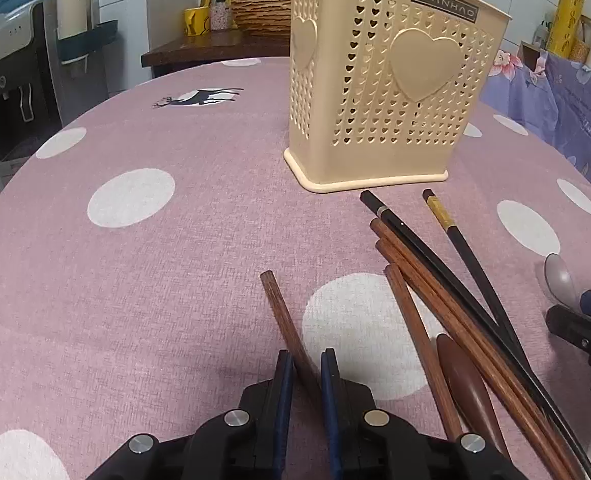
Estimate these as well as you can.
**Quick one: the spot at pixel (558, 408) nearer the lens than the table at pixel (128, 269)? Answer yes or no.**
yes

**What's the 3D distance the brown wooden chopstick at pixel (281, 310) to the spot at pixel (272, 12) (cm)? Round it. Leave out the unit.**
78

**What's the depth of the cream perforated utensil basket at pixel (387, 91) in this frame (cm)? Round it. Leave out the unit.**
17

